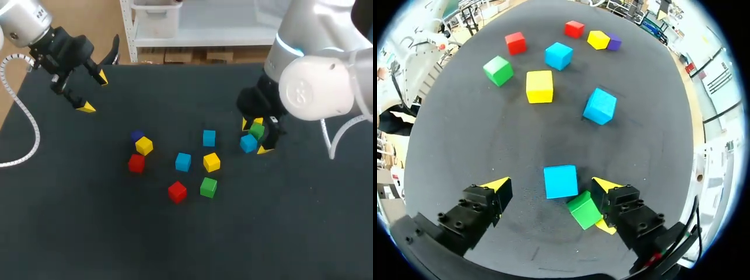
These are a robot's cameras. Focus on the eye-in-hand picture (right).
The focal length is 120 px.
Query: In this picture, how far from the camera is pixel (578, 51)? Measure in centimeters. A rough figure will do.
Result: Roughly 19 centimeters
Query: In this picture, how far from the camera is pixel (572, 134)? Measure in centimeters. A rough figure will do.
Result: Roughly 15 centimeters
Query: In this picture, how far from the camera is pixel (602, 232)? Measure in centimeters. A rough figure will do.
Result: Roughly 12 centimeters
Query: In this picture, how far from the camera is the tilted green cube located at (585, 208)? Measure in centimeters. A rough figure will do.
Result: Roughly 10 centimeters
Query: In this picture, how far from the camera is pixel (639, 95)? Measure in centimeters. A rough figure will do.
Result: Roughly 17 centimeters
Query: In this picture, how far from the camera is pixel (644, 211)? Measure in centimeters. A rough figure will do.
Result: Roughly 5 centimeters
